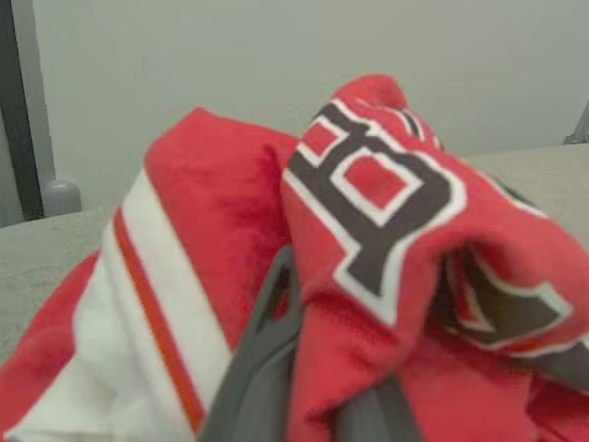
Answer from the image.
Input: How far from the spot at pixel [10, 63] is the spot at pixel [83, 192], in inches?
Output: 6.5 in.
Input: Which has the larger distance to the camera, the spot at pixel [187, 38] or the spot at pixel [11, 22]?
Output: The spot at pixel [187, 38].
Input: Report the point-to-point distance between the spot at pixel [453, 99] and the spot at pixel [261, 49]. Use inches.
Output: 14.8 in.
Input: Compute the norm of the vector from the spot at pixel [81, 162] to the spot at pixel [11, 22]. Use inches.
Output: 6.4 in.
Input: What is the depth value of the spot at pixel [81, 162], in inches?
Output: 22.5 in.
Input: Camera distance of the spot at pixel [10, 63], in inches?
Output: 19.1 in.
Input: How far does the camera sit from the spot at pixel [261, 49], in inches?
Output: 23.8 in.
